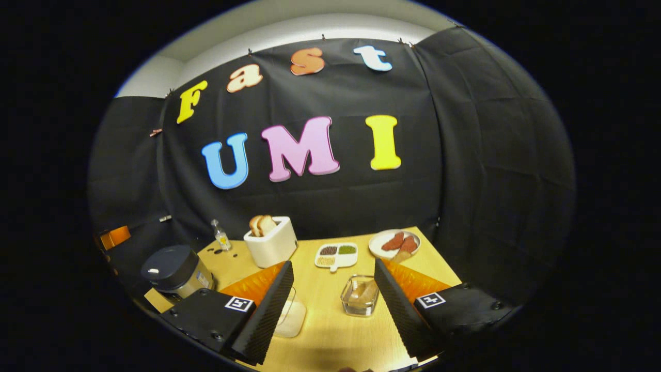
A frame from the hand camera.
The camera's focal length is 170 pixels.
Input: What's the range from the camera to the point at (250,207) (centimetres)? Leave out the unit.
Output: 81.4
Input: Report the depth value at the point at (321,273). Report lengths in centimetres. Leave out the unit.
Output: 50.4
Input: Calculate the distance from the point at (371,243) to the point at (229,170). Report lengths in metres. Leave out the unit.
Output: 0.818
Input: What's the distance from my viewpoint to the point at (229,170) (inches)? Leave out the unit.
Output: 30.5
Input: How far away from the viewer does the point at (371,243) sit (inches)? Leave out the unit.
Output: 24.1
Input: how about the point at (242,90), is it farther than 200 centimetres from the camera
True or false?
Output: false
